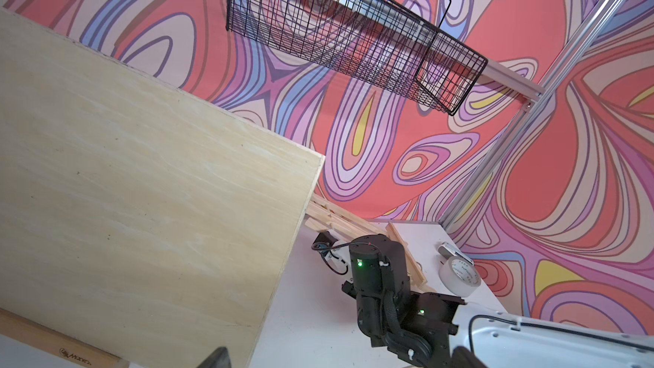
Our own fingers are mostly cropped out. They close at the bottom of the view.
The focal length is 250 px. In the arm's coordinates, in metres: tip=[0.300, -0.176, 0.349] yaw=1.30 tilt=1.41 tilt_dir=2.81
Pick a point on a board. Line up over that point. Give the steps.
Board: at (143, 198)
Spot straight below the gripper: below the image
Error right in the image: about -0.175 m
Error up in the image: about 0.175 m
Image right, in the arm's axes = (cos(yaw), sin(yaw)) = (cos(1.30), sin(1.30)) = (0.267, 0.964)
Image up, in the arm's axes = (-sin(yaw), cos(yaw)) = (-0.964, 0.267)
Move = error right * image right + error up * image up = -0.175 * (0.267, 0.964) + 0.175 * (-0.964, 0.267) = (-0.215, -0.122) m
Target = tip + move = (0.300, -0.176) + (-0.215, -0.122) = (0.085, -0.298) m
Distance to move = sqrt((-0.215)^2 + (-0.122)^2) = 0.247 m
Lined up to begin with (within 0.02 m)? 0.247 >= 0.02, so no
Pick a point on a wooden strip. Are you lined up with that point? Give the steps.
Wooden strip: at (71, 345)
Spot straight below the gripper: below the image
Error right in the image: about -0.223 m
Error up in the image: about 0.104 m
Image right, in the arm's axes = (cos(yaw), sin(yaw)) = (cos(1.30), sin(1.30)) = (0.267, 0.964)
Image up, in the arm's axes = (-sin(yaw), cos(yaw)) = (-0.964, 0.267)
Move = error right * image right + error up * image up = -0.223 * (0.267, 0.964) + 0.104 * (-0.964, 0.267) = (-0.160, -0.187) m
Target = tip + move = (0.300, -0.176) + (-0.160, -0.187) = (0.140, -0.363) m
Distance to move = sqrt((-0.160)^2 + (-0.187)^2) = 0.246 m
Lined up (within 0.02 m)? 0.246 >= 0.02, so no
